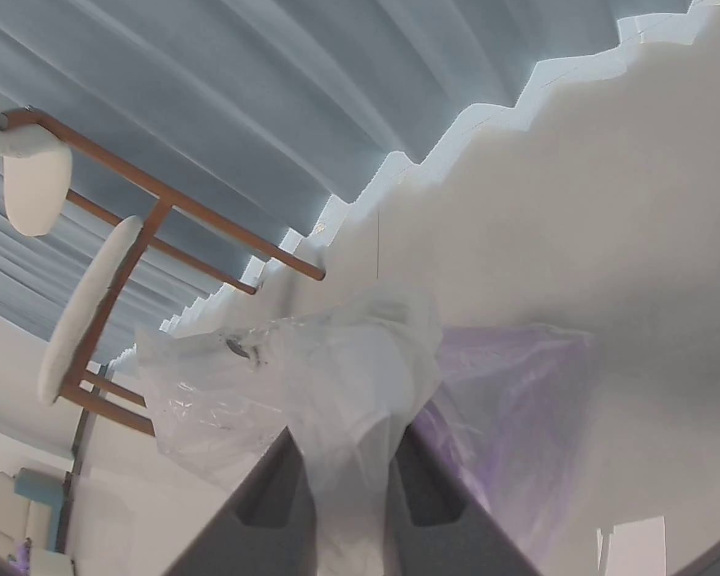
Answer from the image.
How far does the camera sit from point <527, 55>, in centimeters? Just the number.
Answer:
46.1
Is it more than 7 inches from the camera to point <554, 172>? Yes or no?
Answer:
yes
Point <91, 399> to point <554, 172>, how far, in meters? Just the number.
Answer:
0.814
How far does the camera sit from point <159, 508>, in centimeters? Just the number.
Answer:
85.4
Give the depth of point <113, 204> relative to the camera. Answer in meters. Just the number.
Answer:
0.758
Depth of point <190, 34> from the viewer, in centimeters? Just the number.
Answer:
41.3
